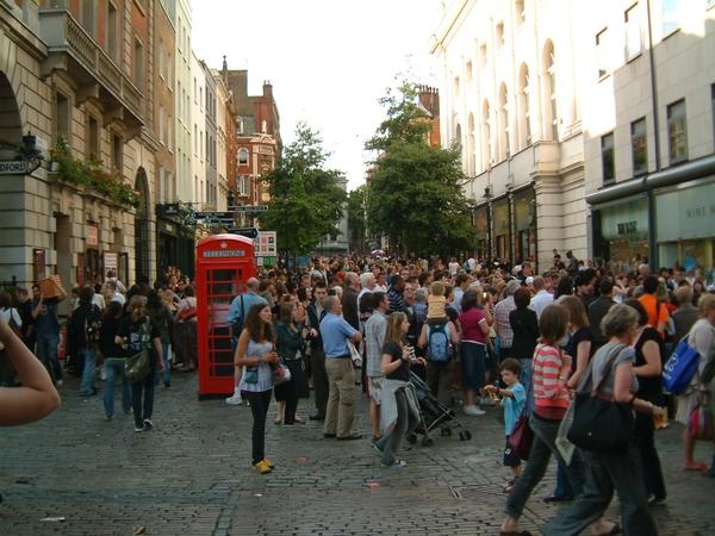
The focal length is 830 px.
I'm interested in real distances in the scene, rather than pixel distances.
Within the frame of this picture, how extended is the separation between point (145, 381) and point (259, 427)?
128 inches

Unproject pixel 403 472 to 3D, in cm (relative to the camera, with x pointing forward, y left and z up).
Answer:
(853, -47, -210)

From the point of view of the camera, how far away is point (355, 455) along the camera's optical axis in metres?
9.42

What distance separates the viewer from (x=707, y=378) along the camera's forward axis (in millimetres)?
7633

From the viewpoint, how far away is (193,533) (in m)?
6.43

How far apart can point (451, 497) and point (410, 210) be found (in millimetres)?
28917

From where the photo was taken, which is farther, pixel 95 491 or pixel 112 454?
pixel 112 454

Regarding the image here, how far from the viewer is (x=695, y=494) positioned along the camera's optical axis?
284 inches

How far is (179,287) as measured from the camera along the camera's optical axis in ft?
68.6

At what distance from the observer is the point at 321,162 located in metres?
45.5

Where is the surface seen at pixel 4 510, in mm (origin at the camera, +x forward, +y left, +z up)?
(7102, 3023, -2075)

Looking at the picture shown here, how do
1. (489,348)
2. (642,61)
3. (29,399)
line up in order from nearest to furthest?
(29,399)
(489,348)
(642,61)

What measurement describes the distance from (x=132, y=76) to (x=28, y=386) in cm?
3070

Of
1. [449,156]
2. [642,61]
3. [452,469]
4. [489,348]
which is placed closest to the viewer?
[452,469]

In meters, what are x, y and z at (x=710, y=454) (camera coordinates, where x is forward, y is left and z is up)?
(8.92, -3.80, -2.00)

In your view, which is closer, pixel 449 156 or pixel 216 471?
pixel 216 471

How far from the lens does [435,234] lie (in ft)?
121

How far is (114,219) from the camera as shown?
27.4 metres

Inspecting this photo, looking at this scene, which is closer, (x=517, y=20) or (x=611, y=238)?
(x=611, y=238)

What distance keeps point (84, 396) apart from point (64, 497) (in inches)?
273

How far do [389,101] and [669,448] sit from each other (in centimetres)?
3904

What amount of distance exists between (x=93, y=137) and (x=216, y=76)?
36807 millimetres

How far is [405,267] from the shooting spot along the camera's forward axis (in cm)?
3031
